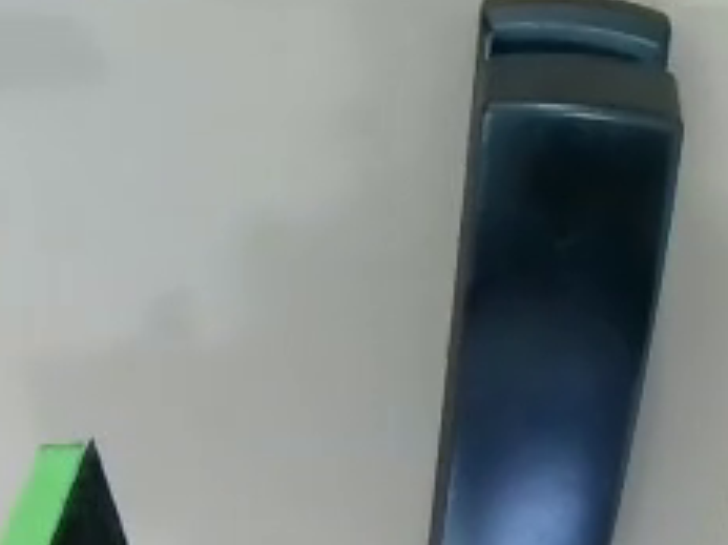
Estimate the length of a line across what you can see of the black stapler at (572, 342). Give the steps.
Physical size ≈ 2.8 cm
Endpoints: (452, 331), (647, 350)
Size in pixels = √((647 − 452)² + (350 − 331)²) = 196 px
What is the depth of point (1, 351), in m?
0.228
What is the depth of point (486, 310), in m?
0.157
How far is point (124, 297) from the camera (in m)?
0.221
